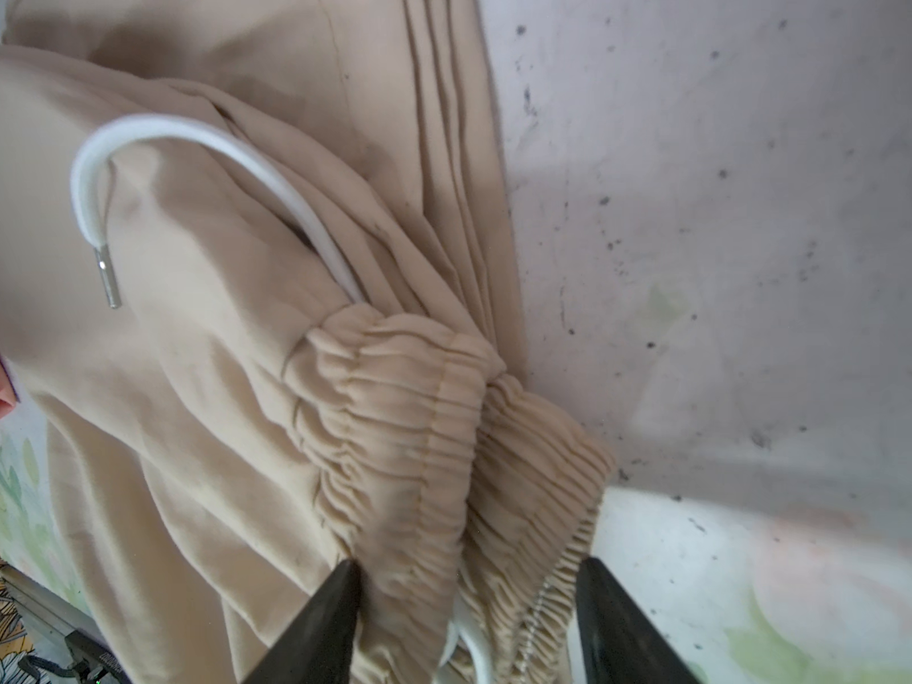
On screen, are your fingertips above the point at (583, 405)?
no
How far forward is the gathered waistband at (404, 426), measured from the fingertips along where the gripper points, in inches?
around 0.3 in
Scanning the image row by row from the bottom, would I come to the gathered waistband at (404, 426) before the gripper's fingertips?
no
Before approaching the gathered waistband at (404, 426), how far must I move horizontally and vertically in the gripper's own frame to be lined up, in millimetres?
left 13 mm, up 38 mm
